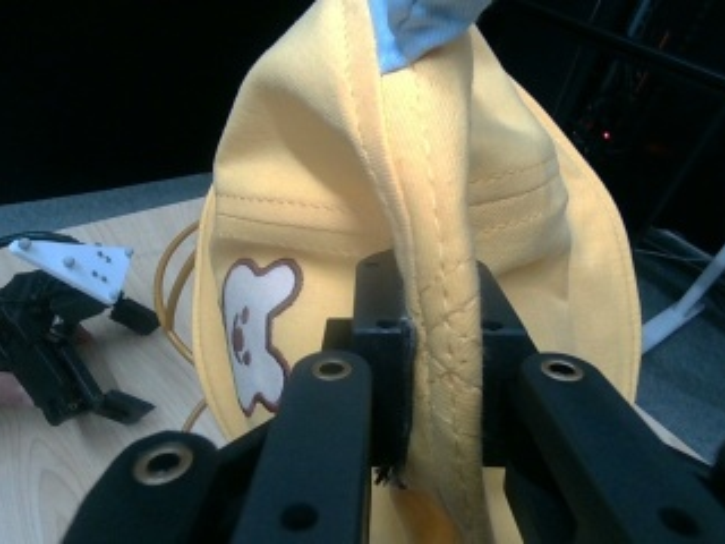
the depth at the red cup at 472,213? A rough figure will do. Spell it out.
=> No red cup in view.
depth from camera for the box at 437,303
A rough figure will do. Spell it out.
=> No box visible.
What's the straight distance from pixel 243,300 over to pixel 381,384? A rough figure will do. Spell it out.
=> Eight centimetres.
